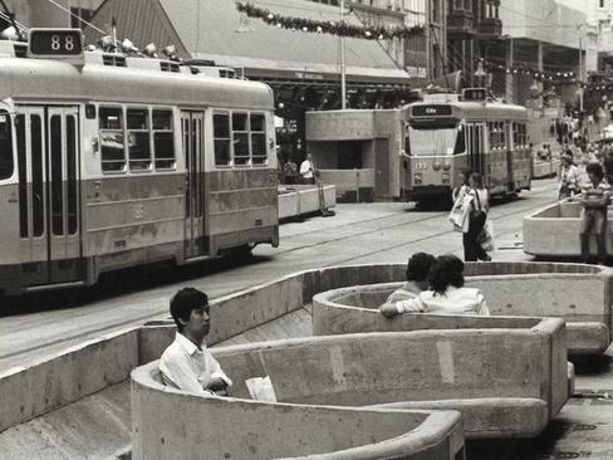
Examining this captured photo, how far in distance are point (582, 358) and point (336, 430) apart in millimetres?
7524

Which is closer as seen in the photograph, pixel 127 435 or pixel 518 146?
pixel 127 435

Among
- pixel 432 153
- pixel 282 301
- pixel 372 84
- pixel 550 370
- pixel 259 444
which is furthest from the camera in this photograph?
pixel 372 84

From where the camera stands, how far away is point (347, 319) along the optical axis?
14.1 metres

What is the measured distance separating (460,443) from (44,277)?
13.7 m

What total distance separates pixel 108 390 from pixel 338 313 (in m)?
1.92

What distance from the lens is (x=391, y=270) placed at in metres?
19.5

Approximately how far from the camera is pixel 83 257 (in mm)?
22502

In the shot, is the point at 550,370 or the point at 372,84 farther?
the point at 372,84

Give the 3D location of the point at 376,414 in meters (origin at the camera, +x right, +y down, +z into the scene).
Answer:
(0.36, 0.94, 9.24)

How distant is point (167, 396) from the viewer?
383 inches

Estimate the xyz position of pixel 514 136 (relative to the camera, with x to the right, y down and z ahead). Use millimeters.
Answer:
(6142, -2765, 53244)

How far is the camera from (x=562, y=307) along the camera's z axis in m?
17.1

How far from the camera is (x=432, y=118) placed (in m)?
46.7

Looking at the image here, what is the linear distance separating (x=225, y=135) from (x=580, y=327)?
1248 centimetres

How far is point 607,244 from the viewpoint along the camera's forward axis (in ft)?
91.9

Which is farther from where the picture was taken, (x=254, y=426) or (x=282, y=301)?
(x=282, y=301)

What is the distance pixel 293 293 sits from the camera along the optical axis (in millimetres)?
19236

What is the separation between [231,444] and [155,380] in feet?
3.09

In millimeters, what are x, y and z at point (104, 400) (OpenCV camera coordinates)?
(-1534, 1295, 13729)

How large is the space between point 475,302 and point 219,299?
3706 millimetres

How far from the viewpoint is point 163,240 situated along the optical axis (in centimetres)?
2509

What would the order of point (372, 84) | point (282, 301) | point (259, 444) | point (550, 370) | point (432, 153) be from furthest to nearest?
1. point (372, 84)
2. point (432, 153)
3. point (282, 301)
4. point (550, 370)
5. point (259, 444)
